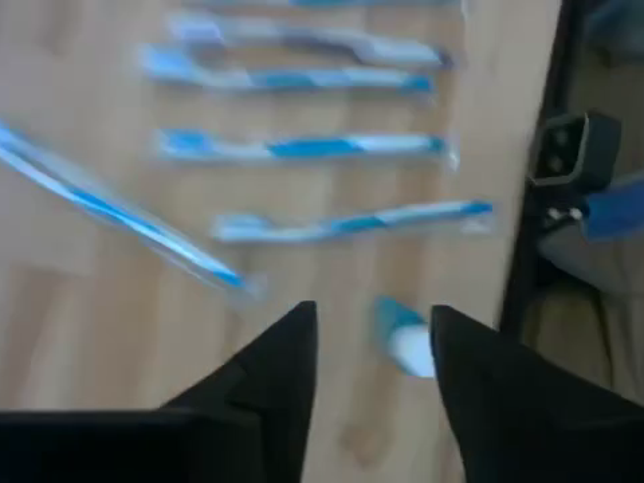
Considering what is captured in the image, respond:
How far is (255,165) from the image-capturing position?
0.289m

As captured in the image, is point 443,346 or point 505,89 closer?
point 443,346

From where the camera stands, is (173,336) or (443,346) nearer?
(443,346)

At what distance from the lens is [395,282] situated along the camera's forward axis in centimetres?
33.2

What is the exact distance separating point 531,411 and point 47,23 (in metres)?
0.323

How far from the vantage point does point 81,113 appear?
0.270m

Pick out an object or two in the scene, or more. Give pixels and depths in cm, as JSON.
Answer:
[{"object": "toothbrushes", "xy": [303, 145], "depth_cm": 29.0}]

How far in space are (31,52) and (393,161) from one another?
0.771 feet

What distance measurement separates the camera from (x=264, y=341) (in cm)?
8.5

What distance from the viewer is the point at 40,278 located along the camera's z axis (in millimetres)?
290

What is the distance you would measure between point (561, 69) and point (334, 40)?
17.6 centimetres

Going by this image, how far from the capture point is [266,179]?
29.1 centimetres

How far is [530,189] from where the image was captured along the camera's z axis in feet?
1.044

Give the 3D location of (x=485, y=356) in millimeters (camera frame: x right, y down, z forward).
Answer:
(29, 20, 76)

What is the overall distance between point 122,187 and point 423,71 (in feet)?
0.709

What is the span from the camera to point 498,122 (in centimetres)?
31.7

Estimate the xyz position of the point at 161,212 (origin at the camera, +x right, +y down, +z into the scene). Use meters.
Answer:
(-0.103, -0.018, 0.283)
